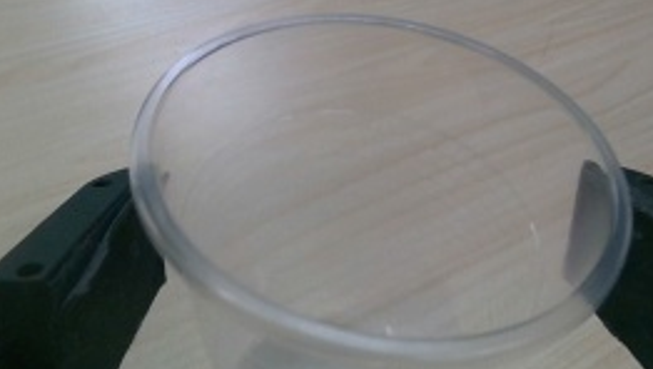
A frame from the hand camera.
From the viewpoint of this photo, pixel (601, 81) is 27.6 cm away.
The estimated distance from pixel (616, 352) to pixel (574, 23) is 22.0 cm.
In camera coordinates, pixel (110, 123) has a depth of 21.3 cm.
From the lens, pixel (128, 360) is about 14.8 cm away.
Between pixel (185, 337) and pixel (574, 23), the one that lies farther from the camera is pixel (574, 23).
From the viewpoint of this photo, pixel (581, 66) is 28.5 cm away.
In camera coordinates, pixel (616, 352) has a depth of 16.6 cm.
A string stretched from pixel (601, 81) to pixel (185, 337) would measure 23.8 cm.
